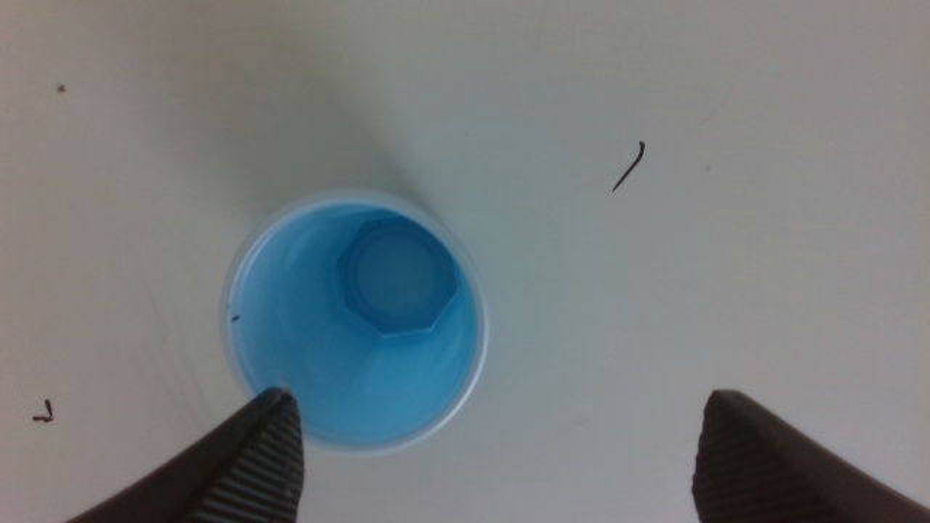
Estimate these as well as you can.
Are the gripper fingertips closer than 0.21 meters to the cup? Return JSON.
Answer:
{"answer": true}
